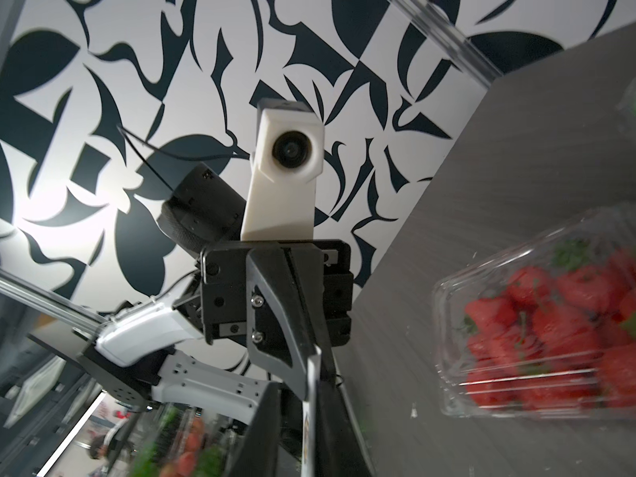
Distance from the surface at (135, 31) to the surface at (460, 86)?
A: 75.8 cm B: 116.6 cm C: 276.1 cm D: 179.4 cm

A

What's the camera-distance offset of the surface at (460, 86) beyond the surface at (135, 31)?
A: 3.6 cm B: 15.0 cm C: 1.8 cm D: 7.3 cm

B

Tell me how far it is between the surface at (548, 289) and the surface at (368, 103).
A: 54.0 cm B: 26.5 cm

A

Depth to the surface at (227, 147), please.
A: 170.2 cm B: 38.0 cm C: 103.2 cm D: 62.6 cm

D

Do you think the surface at (368, 103) or the surface at (548, 289) is closer to the camera?
A: the surface at (548, 289) B: the surface at (368, 103)

A

Estimate depth: the surface at (237, 124).
A: 62.0 cm B: 128.1 cm

A

What's the straight distance from the surface at (372, 268) over to the surface at (227, 147)?
A: 48.5 cm B: 27.6 cm C: 85.0 cm

A

